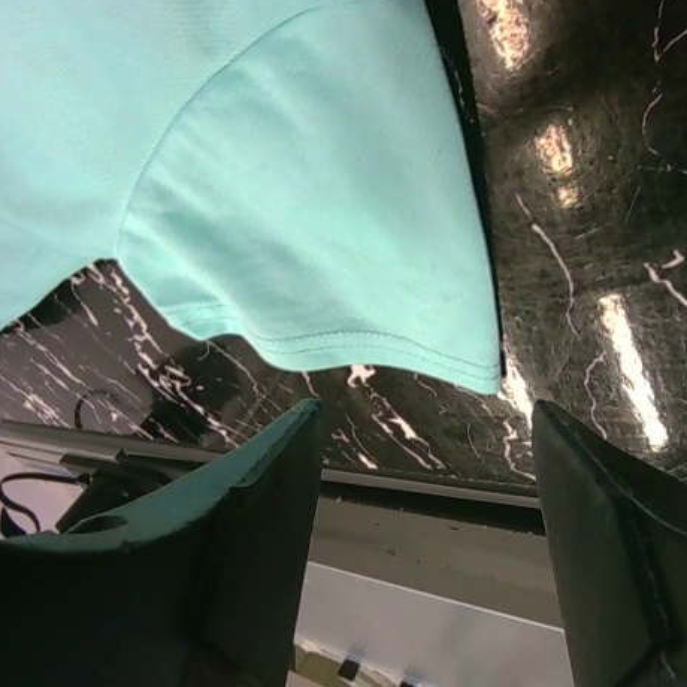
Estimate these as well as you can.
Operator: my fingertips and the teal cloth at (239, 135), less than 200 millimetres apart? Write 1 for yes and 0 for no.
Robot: 1
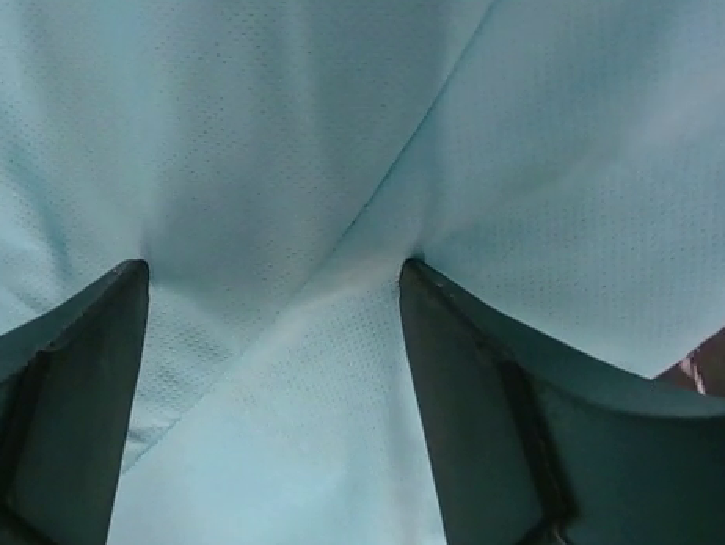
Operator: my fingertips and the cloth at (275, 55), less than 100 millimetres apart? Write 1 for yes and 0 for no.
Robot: 1
